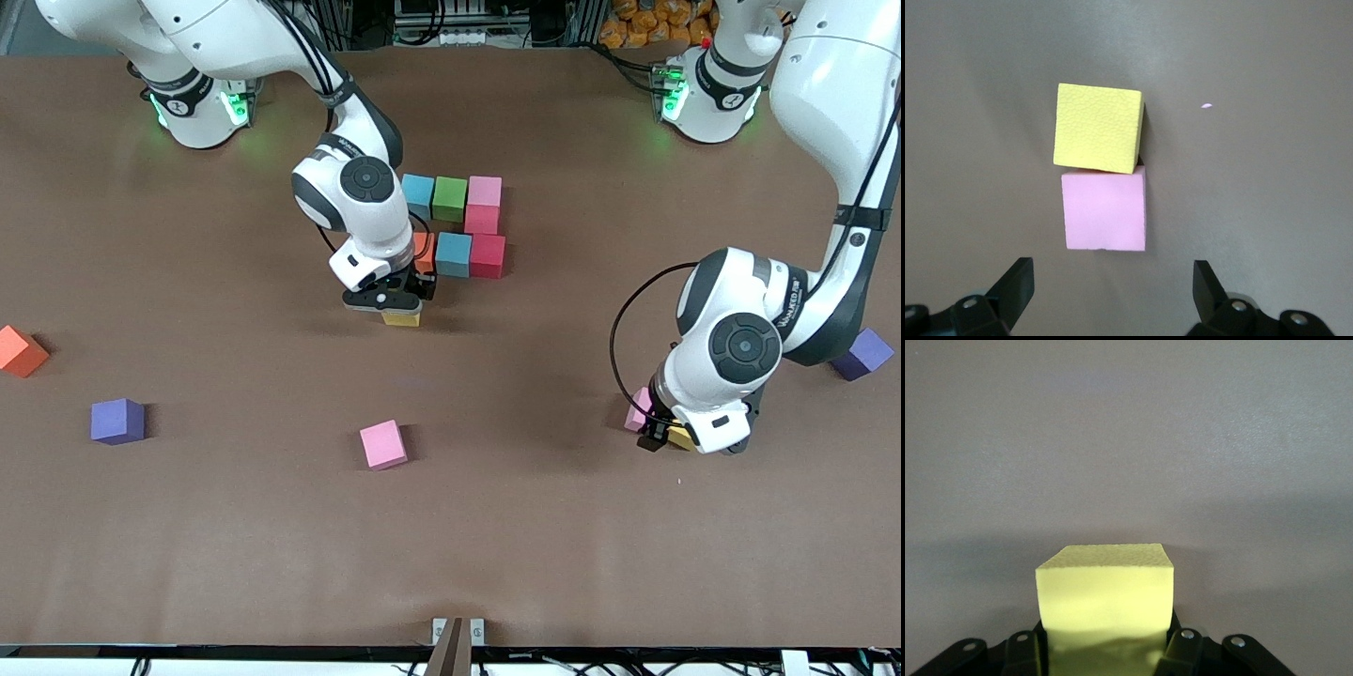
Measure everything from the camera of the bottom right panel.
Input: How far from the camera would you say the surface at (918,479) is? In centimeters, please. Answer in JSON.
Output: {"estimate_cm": 18.1}
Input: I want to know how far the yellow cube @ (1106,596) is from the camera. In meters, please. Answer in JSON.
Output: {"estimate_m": 0.111}
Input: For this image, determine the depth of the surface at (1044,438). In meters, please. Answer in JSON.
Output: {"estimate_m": 0.175}
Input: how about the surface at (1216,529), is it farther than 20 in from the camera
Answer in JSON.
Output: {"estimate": false}
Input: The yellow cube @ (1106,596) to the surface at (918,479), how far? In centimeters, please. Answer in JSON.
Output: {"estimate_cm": 16.1}
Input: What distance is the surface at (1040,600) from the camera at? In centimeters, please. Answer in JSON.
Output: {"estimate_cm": 11.2}
